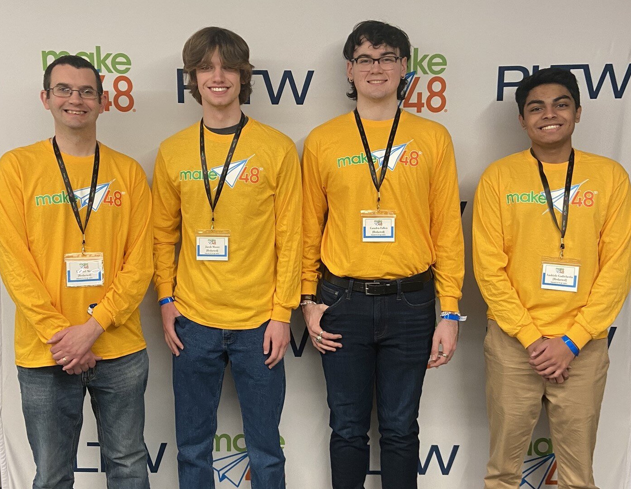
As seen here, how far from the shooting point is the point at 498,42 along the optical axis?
96.5 inches

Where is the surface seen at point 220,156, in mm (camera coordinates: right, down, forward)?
(-381, -353, 2097)

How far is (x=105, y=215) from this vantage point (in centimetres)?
202

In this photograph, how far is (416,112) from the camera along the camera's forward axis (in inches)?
98.7

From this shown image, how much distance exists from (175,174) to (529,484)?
2.28 metres

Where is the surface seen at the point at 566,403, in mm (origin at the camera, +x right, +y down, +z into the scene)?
(999, 633, 2094)

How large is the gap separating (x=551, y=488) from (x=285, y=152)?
2136mm

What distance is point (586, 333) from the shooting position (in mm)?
2044

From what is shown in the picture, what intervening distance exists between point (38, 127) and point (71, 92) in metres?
0.69

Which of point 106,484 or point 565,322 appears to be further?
point 106,484

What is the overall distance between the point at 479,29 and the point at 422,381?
162 cm

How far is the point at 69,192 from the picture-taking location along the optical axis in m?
1.98

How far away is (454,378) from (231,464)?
1207mm

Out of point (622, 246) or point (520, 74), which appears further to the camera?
point (520, 74)

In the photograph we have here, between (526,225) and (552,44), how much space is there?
0.94m

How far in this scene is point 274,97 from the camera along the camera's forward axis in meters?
2.50

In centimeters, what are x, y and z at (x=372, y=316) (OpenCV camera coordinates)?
(23, 28, 209)

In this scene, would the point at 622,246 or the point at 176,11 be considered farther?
the point at 176,11

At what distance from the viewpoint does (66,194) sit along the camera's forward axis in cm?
199

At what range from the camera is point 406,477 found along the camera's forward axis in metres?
2.16

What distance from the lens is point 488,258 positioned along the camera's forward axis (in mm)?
2133
